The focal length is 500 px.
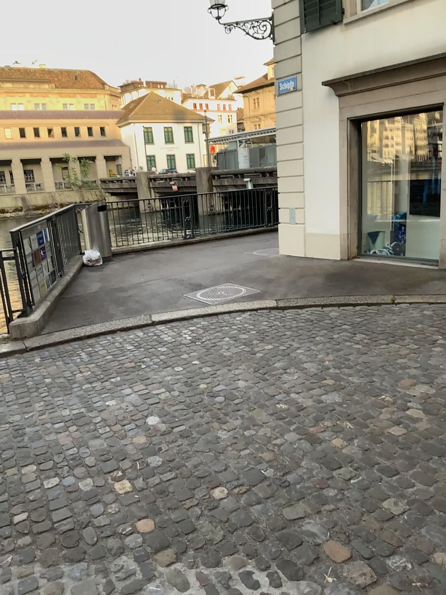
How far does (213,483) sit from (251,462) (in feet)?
0.86

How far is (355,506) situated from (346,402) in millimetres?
1101

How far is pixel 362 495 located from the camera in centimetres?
236

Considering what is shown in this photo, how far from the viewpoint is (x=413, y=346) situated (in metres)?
4.22

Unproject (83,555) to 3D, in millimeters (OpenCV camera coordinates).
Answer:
(-612, 1132, 2164)

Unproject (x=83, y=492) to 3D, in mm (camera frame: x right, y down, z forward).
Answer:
(-740, 1039, 2619)

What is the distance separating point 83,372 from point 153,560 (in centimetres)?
263

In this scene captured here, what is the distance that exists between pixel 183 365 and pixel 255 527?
2.28 m

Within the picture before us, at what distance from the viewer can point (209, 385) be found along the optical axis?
12.7 ft

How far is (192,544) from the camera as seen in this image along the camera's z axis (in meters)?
2.16

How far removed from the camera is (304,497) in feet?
7.82

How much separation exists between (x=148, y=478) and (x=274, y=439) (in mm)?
766

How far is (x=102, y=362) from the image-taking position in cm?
471

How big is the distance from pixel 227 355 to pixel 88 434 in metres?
1.57

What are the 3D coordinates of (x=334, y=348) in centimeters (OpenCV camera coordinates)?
(98, 47, 438)

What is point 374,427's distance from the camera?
2.95m

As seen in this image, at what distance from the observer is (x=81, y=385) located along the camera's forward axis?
4176 mm

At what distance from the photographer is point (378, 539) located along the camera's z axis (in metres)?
2.07
